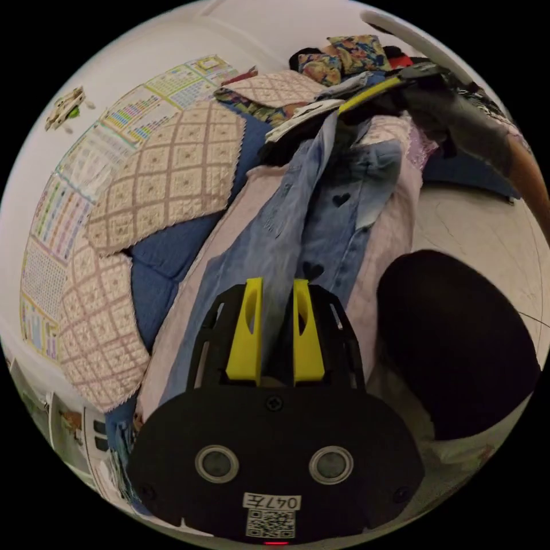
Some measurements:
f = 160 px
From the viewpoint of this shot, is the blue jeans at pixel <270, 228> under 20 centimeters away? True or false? False
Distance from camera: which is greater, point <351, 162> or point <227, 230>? point <227, 230>
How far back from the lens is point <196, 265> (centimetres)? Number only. 64.5
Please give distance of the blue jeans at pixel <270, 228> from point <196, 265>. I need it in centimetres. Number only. 42.8
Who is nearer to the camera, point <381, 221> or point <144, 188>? point <381, 221>
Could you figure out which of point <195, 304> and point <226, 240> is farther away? point <226, 240>
